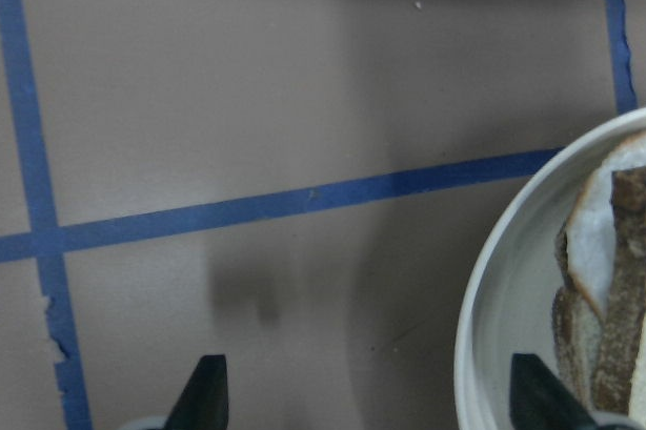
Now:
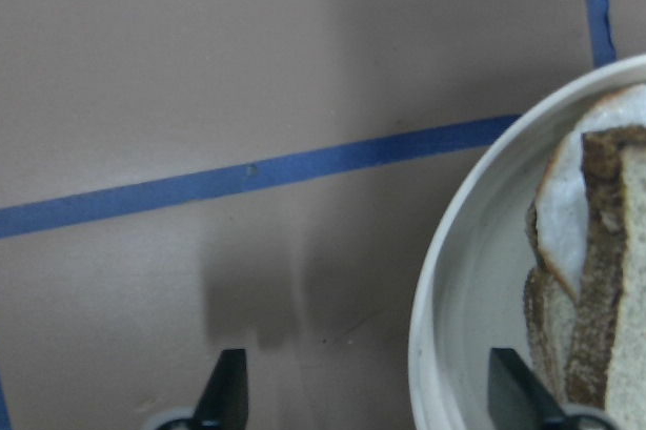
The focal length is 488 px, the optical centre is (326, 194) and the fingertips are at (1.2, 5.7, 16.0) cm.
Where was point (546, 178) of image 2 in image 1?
[576, 208]
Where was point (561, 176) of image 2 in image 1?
[589, 206]
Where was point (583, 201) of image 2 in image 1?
[610, 229]
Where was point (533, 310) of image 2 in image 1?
[562, 326]
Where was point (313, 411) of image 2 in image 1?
[361, 413]
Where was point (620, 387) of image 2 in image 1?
[642, 395]
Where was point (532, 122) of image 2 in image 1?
[566, 159]
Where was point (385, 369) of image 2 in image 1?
[427, 375]
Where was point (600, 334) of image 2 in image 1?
[625, 347]
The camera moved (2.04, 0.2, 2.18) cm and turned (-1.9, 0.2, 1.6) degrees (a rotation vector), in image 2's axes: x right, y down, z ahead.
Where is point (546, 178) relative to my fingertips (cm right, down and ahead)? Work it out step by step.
In image 1: (576, 208)
Lens distortion: small
Without the rotation = (576, 208) rotated by (1.9, -0.2, -1.6) degrees = (574, 185)
Parallax in x = 574 - 546 = 28 px
Pixels from centre = 574 - 326 = 248 px
Depth = (focal length * move right - pixels from centre * move ahead) / parallax = (488 * 2.04 - 248 * 2.18) / 28 = (995.52 - 540.64) / 28 = 454.88 / 28 = 16.2 cm
Right of the camera = (x - centre x) * depth / focal length = (546 - 326) * 16.2 / 488 = 7.3 cm
Down from the camera = (y - centre y) * depth / focal length = (178 - 194) * 16.2 / 488 = -0.5 cm
From the fingertips = (right, down, depth) - fingertips = (7.3, -0.5, 16.2) - (1.2, 5.7, 16.0) = (6.1, -6.2, 0.2) cm
If I closed now, would that point be between the fingertips? no
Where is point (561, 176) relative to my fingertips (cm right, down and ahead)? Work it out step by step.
In image 1: (589, 206)
Lens distortion: small
Without the rotation = (589, 206) rotated by (1.9, -0.2, -1.6) degrees = (587, 182)
Parallax in x = 587 - 561 = 26 px
Pixels from centre = 587 - 326 = 261 px
Depth = (focal length * move right - pixels from centre * move ahead) / parallax = (488 * 2.04 - 261 * 2.18) / 26 = (995.52 - 568.98) / 26 = 426.54 / 26 = 16.4 cm
Right of the camera = (x - centre x) * depth / focal length = (561 - 326) * 16.4 / 488 = 7.9 cm
Down from the camera = (y - centre y) * depth / focal length = (176 - 194) * 16.4 / 488 = -0.6 cm
From the fingertips = (right, down, depth) - fingertips = (7.9, -0.6, 16.4) - (1.2, 5.7, 16.0) = (6.7, -6.3, 0.4) cm
If I closed now, would that point be between the fingertips? no
